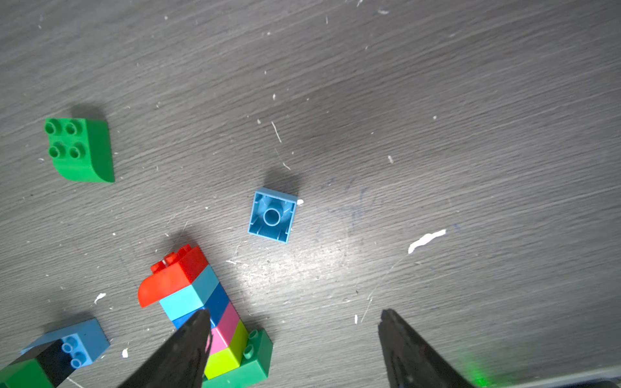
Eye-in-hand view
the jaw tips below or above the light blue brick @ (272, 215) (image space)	below
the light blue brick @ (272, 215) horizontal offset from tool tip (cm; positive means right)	-2.2
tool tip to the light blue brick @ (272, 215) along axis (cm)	8.2
